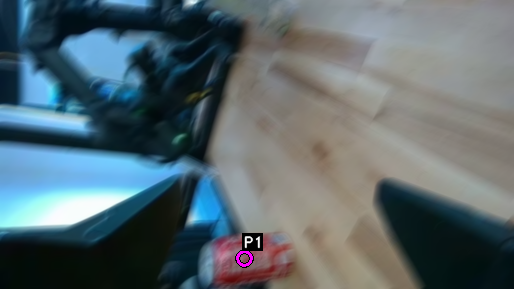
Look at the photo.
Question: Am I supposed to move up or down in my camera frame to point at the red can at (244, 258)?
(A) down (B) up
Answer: (A) down

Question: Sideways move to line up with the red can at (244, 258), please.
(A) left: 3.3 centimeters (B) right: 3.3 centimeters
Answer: (A) left: 3.3 centimeters

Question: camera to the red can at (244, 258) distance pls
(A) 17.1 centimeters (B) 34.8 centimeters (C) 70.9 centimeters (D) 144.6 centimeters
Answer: (B) 34.8 centimeters

